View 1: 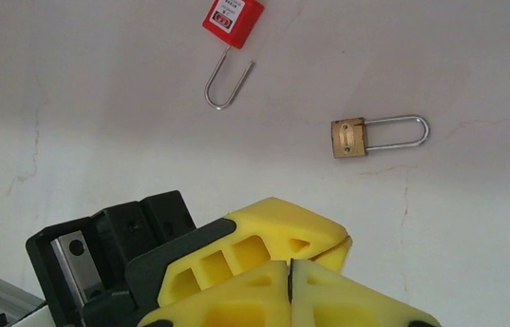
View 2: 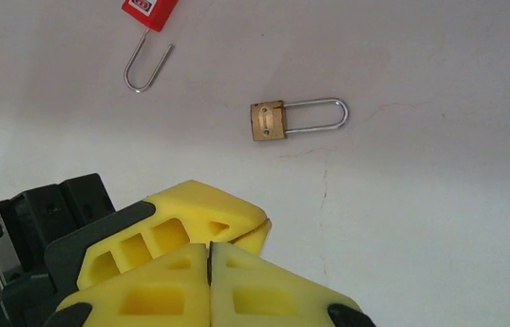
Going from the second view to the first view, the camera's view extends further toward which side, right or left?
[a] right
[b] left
[b]
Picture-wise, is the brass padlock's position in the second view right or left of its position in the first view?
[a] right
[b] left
[b]
